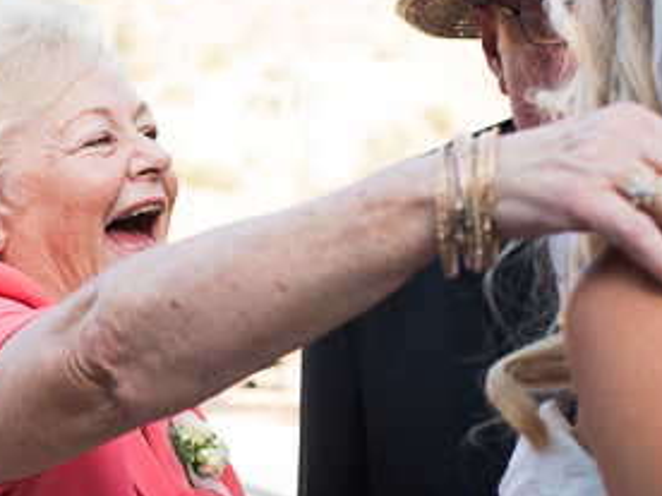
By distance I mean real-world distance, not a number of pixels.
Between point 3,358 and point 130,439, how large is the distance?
0.60 metres

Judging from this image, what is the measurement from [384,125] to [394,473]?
56.7 metres

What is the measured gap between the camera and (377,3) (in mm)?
78192

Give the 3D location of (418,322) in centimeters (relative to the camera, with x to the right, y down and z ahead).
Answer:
(17, 15, 254)

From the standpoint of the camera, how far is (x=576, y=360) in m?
1.30

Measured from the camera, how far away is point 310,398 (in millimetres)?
2606

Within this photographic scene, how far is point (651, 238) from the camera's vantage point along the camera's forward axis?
1197 millimetres

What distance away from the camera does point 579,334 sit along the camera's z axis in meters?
1.30

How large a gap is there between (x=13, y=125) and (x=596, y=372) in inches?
49.9

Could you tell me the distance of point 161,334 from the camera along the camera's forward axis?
1392mm

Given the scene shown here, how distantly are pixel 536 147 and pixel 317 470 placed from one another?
1.38 metres

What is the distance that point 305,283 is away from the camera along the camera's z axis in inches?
52.3

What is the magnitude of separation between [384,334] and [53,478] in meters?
0.87

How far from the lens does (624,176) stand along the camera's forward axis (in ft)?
4.04

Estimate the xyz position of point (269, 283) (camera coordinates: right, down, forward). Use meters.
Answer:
(-0.06, 0.04, 1.34)

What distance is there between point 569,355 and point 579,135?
0.22 meters

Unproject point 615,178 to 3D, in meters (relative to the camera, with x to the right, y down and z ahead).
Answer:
(0.26, -0.06, 1.23)

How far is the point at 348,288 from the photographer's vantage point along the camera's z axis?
4.37 ft

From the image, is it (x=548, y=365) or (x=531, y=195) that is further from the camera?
(x=548, y=365)
